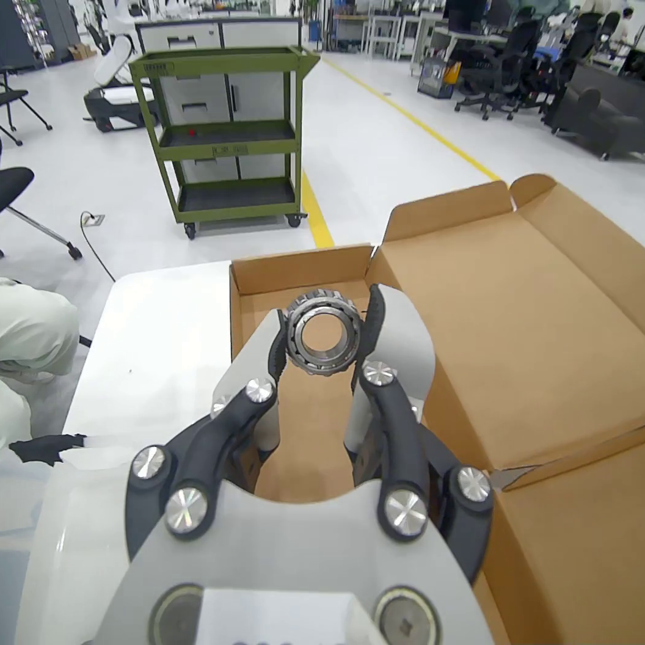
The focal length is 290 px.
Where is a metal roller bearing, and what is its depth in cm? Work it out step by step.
Pixel: (320, 301)
Opposite edges: (323, 289), (323, 375)
Size in pixels = 375 − 289 = 86 px
True size ≈ 3.9 cm
Distance = focal length × true size / size in pixels = 290 × 3.9 / 86 = 13.2 cm
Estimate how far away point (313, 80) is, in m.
3.551
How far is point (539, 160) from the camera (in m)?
2.177
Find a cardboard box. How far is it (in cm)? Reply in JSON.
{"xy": [572, 348], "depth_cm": 27.0}
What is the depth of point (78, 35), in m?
4.702
